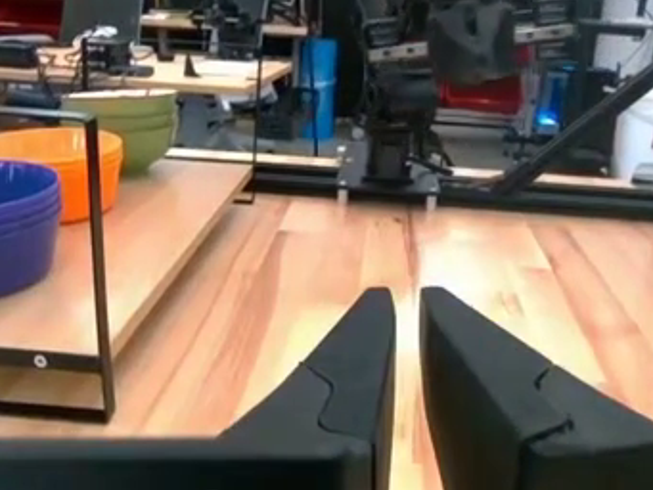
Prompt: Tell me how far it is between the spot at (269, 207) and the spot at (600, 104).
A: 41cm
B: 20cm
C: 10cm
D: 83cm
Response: A

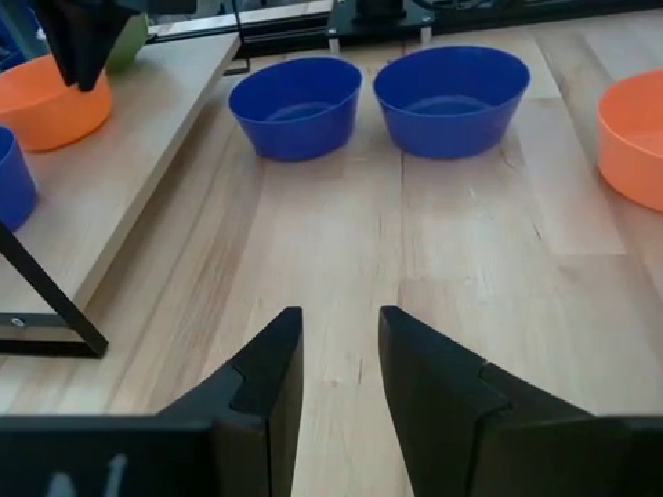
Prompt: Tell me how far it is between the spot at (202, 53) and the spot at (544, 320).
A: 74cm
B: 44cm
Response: B

